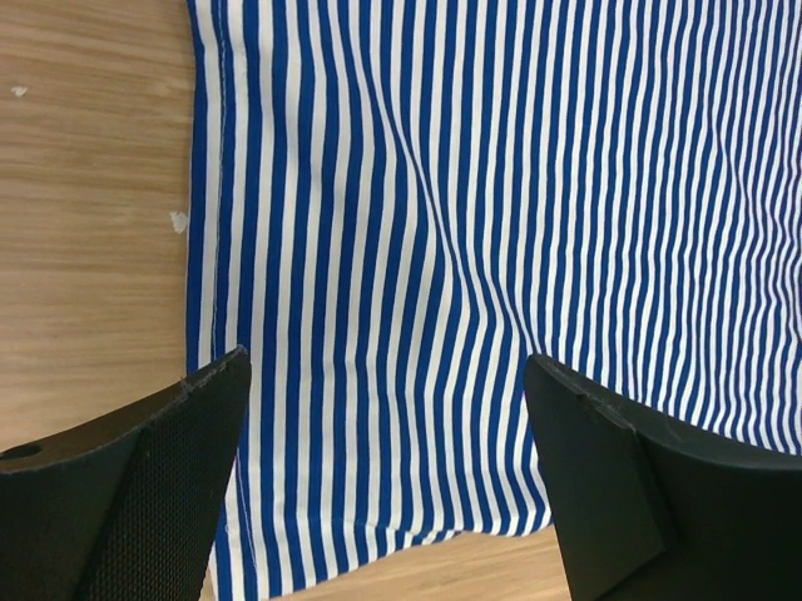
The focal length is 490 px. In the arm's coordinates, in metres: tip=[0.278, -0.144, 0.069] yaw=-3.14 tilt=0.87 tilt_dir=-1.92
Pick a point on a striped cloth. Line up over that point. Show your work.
Striped cloth: pixel (446, 188)
Where the gripper would land: (339, 337)
Error right in the image ≈ 0.048 m
Error up in the image ≈ 0.062 m
Image right, in the arm's axes = (cos(yaw), sin(yaw)) = (cos(-3.14), sin(-3.14)) = (-1.000, -0.002)
Image up, in the arm's axes = (-sin(yaw), cos(yaw)) = (0.002, -1.000)
Move = error right · image right + error up · image up = 0.048 · (-1.000, -0.002) + 0.062 · (0.002, -1.000) = (-0.048, -0.062) m
Target = tip + move = (0.278, -0.144) + (-0.048, -0.062) = (0.230, -0.206) m
Distance to move = √((-0.048)² + (-0.062)²) = 0.078 m
Lined up before moving (within 0.02 m)? 0.078 ≥ 0.02, so no
